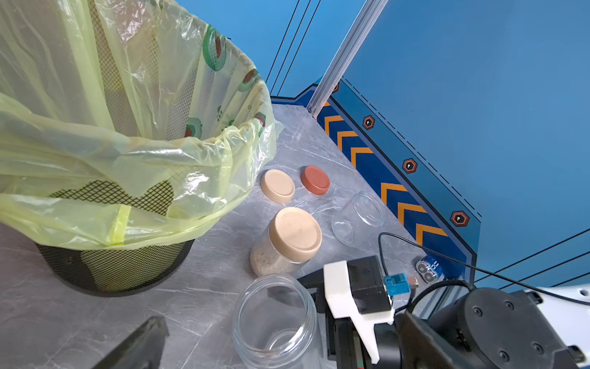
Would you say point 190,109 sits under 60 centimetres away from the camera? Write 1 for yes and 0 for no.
1
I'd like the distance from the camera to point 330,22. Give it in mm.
756 millimetres
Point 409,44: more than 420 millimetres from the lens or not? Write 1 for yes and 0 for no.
1
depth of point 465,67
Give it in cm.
66.2 centimetres
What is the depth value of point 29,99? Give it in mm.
202 millimetres
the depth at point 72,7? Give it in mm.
217 millimetres
